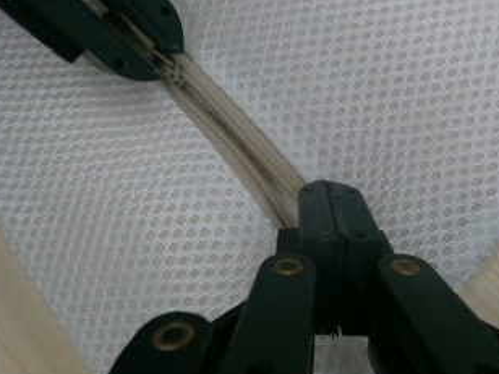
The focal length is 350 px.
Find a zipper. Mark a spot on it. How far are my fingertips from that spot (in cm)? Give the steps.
Where the fingertips would meet: at (323, 211), depth ≈ 11.2 cm
Zipper: at (271, 180), depth ≈ 11.7 cm
Ahead = object depth - fingertip depth = 11.7 - 11.2 = 0.5 cm
Right of the fingertips ≈ -1.7 cm
Down from the fingertips ≈ -1.0 cm
Straight-line distance = √(ahead² + right² + down²) = √(0.5² + (-1.7)² + (-1.0)²) = 2.0 cm
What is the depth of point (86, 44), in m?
0.11
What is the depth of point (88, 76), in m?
0.13
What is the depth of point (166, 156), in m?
0.12
